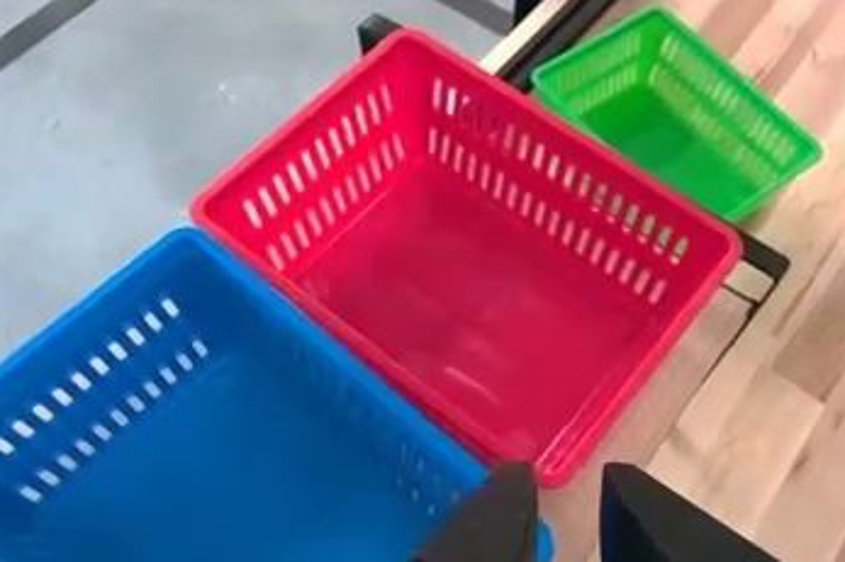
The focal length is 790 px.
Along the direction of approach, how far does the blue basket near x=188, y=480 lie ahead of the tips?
14.1 cm

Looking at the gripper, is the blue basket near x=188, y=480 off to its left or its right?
left

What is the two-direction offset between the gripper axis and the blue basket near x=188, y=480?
left 12.0 cm; down 7.3 cm

